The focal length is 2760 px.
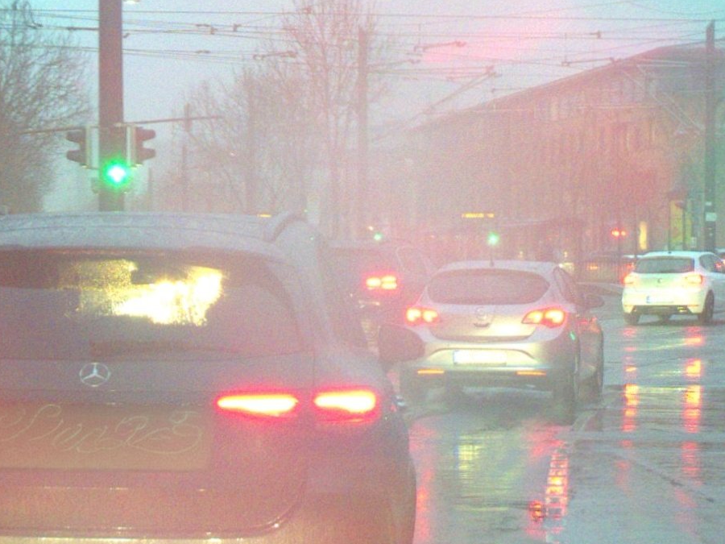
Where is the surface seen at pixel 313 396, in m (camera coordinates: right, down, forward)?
(-0.14, 0.35, 7.73)

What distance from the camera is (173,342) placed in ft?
25.2

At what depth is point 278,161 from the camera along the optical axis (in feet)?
25.3

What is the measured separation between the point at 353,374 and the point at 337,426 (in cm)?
15

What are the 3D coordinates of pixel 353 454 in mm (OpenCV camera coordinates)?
(-26, 507, 7722)

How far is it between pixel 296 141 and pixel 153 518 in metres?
1.12

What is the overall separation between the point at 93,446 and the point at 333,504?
687 millimetres

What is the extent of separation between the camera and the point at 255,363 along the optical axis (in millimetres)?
7710

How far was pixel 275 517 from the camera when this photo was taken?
7642mm

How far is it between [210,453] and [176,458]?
0.11 meters

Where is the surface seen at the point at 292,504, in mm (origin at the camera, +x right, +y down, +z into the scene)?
(-194, 642, 7675)

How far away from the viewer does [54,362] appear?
302 inches

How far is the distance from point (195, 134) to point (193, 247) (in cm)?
32

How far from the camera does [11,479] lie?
297 inches

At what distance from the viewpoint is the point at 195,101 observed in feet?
25.3

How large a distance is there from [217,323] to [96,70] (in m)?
0.79

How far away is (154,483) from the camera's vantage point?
7693mm

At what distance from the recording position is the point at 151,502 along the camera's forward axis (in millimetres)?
7664
